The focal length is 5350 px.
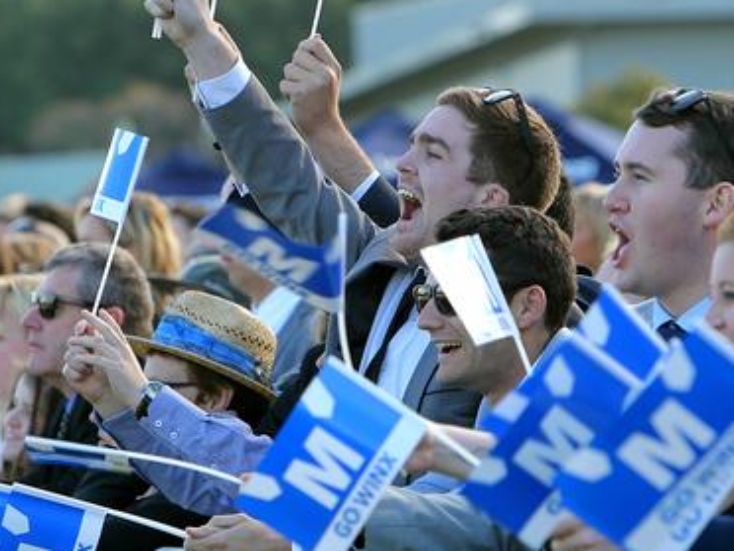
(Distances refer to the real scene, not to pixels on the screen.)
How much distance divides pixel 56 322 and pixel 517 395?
298 inches

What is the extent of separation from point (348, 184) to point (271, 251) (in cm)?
427

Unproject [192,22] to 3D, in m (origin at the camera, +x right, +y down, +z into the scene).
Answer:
(-0.46, -0.67, 14.22)

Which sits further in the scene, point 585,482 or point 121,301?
point 121,301

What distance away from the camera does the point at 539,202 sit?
14.7m

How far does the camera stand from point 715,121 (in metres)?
14.0

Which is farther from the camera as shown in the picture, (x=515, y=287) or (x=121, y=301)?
(x=121, y=301)

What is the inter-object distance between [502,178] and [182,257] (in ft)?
39.4

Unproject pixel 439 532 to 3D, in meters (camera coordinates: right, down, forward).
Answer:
(0.15, 0.55, 11.40)

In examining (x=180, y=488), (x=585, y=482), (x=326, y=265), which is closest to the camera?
(x=585, y=482)

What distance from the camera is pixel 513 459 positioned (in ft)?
31.0

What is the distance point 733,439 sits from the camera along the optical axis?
8793mm

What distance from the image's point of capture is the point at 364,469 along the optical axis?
392 inches

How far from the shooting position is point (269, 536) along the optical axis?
39.8 ft

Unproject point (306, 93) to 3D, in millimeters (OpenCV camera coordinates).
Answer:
(-165, -499, 14702)

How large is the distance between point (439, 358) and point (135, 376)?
0.98 meters

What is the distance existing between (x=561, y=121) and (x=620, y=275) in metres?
24.9

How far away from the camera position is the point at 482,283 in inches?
435

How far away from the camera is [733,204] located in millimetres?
13936

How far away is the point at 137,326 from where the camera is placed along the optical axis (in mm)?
17433

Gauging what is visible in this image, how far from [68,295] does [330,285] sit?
591cm

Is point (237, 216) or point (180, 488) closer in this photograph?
point (237, 216)

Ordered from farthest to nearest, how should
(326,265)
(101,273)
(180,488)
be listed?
1. (101,273)
2. (180,488)
3. (326,265)
